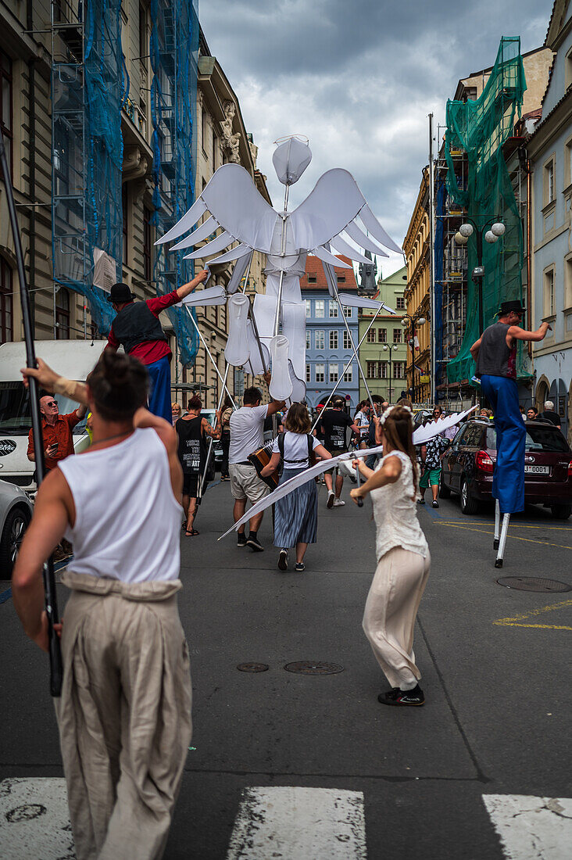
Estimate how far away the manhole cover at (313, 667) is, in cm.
537.5
